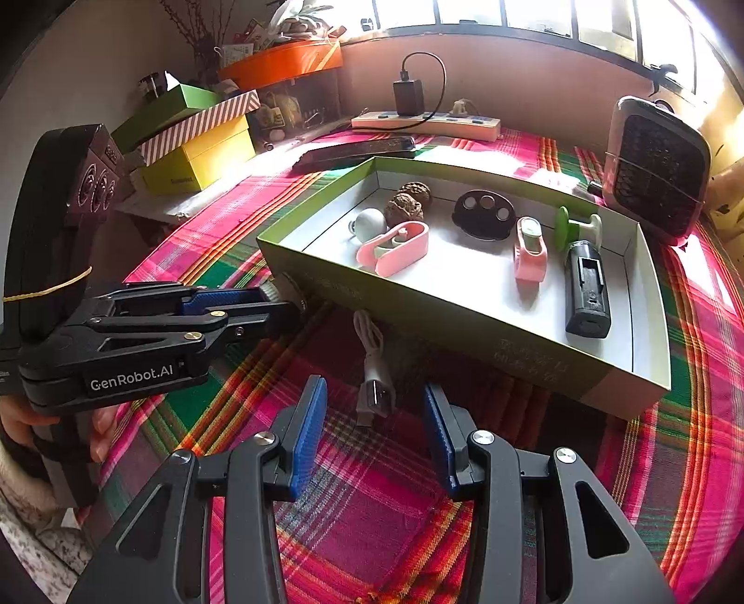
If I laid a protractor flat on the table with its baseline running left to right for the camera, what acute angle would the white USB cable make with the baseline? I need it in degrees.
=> 88
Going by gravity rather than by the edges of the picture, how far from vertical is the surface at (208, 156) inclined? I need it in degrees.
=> 6
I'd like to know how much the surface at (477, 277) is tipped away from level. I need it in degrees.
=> 1
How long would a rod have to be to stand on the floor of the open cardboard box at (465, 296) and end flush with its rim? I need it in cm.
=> 3.6
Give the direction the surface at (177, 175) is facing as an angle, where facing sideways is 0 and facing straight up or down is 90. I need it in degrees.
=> 1
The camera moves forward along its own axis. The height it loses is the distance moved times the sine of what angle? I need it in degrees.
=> 47
